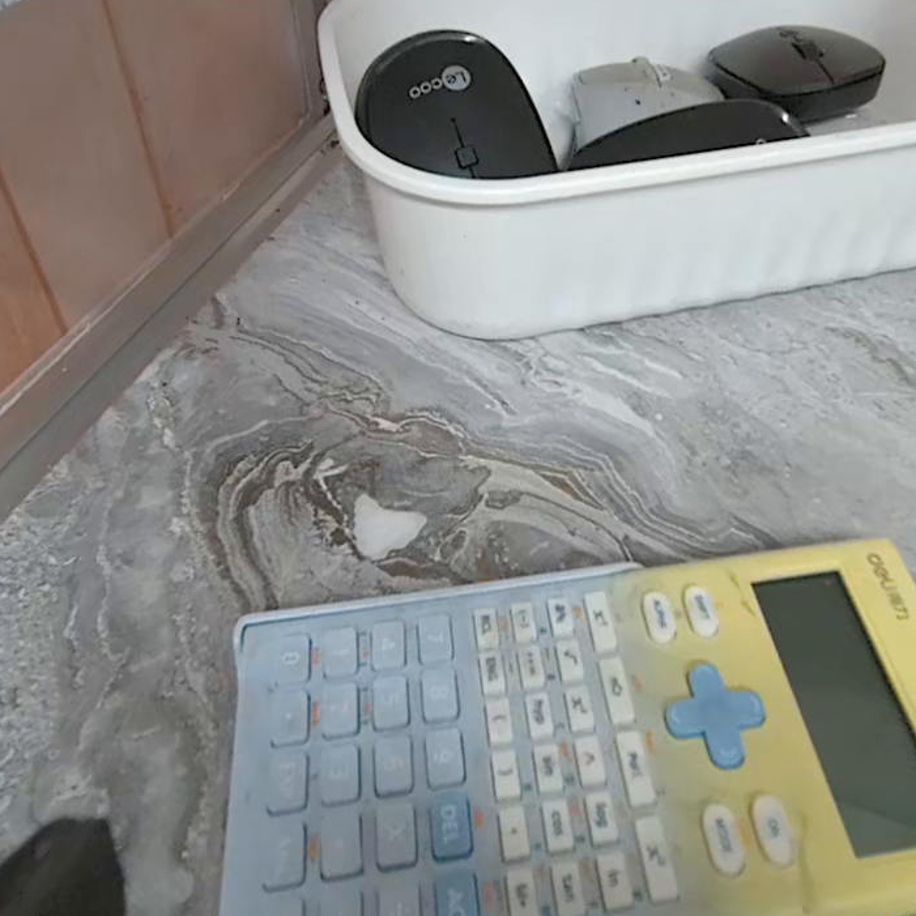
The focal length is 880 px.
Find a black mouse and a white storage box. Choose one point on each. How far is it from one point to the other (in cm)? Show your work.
Black mouse: at (442, 110), depth ≈ 28.7 cm
White storage box: at (512, 256), depth ≈ 26.7 cm
Offset in the image plane ≈ 5.2 cm
Depth offset = 28.7 - 26.7 = 2.0 cm
Distance = sqrt(offset in the image plane^2 + depth offset^2) = sqrt(5.2^2 + 2.0^2) = 5.6 cm
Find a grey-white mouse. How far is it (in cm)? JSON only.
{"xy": [616, 93], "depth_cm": 33.8}
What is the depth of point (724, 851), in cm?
17.0
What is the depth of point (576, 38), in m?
0.386
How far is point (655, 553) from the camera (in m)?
0.239
